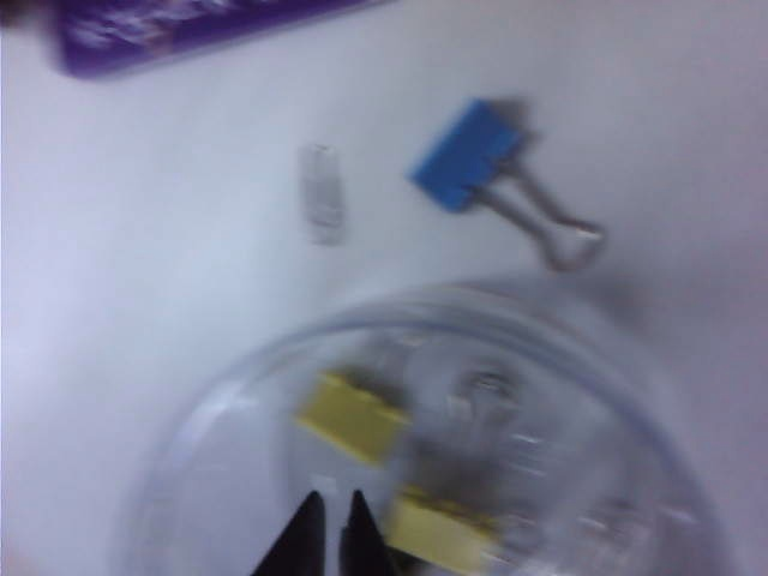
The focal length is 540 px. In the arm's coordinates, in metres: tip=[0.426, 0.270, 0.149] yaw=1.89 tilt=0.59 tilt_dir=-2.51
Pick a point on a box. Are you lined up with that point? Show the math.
Box: at (420, 433)
Where the gripper would land: (400, 427)
Offset right in the image: about 0.004 m
Offset up in the image: about -0.003 m
Image right, in the arm's axes = (cos(yaw), sin(yaw)) = (cos(1.89), sin(1.89)) = (-0.314, 0.949)
Image up, in the arm's axes = (-sin(yaw), cos(yaw)) = (-0.949, -0.314)
Move = offset right * image right + offset up * image up = 0.004 * (-0.314, 0.949) + (-0.003) * (-0.949, -0.314) = (0.002, 0.005) m
Target = tip + move = (0.426, 0.270) + (0.002, 0.005) = (0.428, 0.275) m
Distance to move = sqrt(0.002^2 + 0.005^2) = 0.005 m
Lined up (within 0.02 m)? 0.005 < 0.02, so yes
